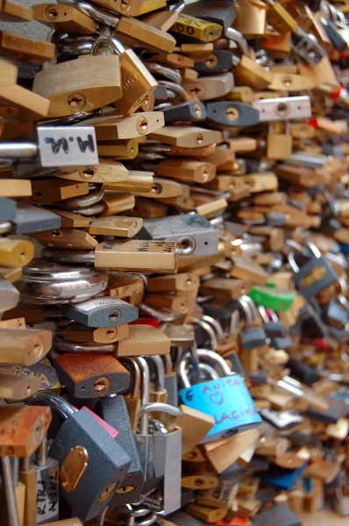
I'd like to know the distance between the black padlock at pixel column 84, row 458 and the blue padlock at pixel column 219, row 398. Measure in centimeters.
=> Approx. 15.6 centimeters.
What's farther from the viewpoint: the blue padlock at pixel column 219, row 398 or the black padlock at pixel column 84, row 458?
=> The blue padlock.
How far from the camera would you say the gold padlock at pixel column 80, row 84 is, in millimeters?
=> Approx. 546 millimeters.
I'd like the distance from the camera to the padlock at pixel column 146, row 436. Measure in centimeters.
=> Approx. 61.4 centimeters.
